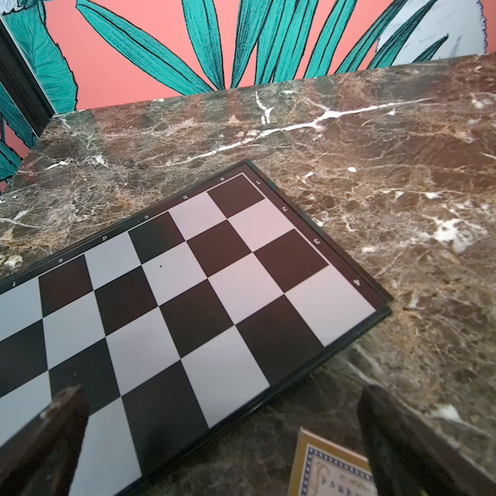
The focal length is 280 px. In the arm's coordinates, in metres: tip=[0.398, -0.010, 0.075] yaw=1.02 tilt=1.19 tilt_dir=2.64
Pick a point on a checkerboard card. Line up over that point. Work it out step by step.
Checkerboard card: at (199, 305)
Spot straight below the gripper: (231, 420)
Gap right in the image ≈ -0.015 m
Gap up in the image ≈ 0.052 m
Image right, in the arm's axes = (cos(yaw), sin(yaw)) = (cos(1.02), sin(1.02)) = (0.523, 0.852)
Image up, in the arm's axes = (-sin(yaw), cos(yaw)) = (-0.852, 0.523)
Move = gap right · image right + gap up · image up = -0.015 · (0.523, 0.852) + 0.052 · (-0.852, 0.523) = (-0.052, 0.014) m
Target = tip + move = (0.398, -0.010) + (-0.052, 0.014) = (0.346, 0.004) m
Length of the move = √((-0.052)² + 0.014²) = 0.054 m
Already lined up (within 0.02 m)? 0.054 ≥ 0.02, so no
